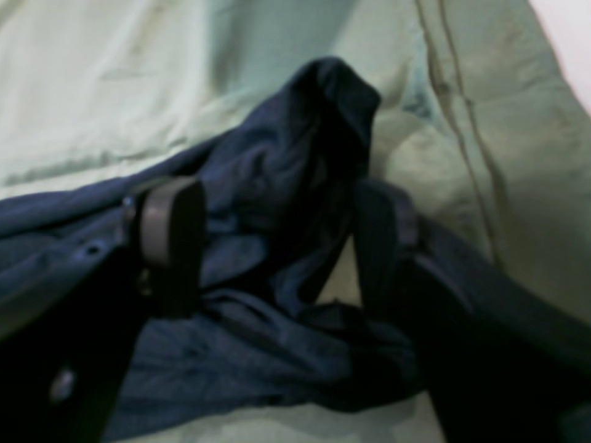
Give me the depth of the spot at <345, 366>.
around 11.9 cm
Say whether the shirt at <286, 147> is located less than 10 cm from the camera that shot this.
nope
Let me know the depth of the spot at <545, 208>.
around 15.9 cm
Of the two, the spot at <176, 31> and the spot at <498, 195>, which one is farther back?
the spot at <176, 31>
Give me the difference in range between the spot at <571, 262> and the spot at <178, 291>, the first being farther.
around 6.6 cm
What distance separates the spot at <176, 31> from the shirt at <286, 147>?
around 17.4 cm
